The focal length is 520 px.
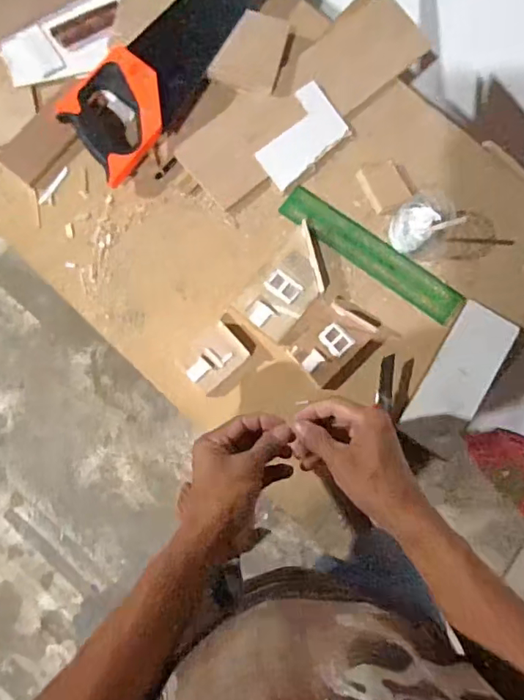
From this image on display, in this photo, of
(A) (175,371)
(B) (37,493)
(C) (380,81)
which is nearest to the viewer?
(A) (175,371)

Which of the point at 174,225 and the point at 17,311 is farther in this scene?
the point at 17,311

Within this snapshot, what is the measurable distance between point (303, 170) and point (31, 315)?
1.05 meters

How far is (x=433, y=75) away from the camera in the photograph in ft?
3.37

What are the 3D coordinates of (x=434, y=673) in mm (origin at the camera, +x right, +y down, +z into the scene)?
(113, 211, 347)

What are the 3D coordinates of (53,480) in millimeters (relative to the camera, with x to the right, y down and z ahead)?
(-539, 335, 1353)

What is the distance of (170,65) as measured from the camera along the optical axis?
0.67 meters

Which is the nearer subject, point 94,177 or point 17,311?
point 94,177

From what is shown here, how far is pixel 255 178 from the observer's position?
2.234ft

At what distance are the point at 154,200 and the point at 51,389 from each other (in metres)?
0.90

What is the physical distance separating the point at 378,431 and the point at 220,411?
22.5 centimetres

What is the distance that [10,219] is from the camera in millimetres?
643

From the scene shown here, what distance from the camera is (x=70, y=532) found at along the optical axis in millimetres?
1330

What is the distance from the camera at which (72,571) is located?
1.31m

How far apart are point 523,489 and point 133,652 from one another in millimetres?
1300

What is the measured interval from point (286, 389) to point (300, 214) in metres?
0.23

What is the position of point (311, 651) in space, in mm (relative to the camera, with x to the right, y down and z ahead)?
(32, 192, 339)

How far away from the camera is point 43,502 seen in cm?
134.5

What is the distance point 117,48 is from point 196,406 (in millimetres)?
457

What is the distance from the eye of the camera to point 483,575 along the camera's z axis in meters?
0.40

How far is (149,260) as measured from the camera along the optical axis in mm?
656

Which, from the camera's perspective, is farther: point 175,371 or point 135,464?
point 135,464

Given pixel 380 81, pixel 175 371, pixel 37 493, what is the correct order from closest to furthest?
pixel 175 371 < pixel 380 81 < pixel 37 493
